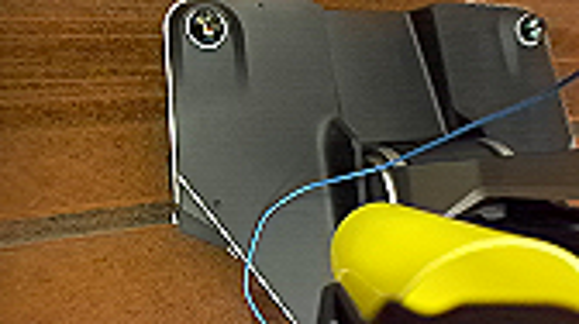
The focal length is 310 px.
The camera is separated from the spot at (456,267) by 0.16 m.
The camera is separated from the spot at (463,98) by 0.49 m.
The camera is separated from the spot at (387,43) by 0.52 m.
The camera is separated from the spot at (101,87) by 0.60 m.
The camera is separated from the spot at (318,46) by 0.45 m.
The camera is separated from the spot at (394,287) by 0.12 m.
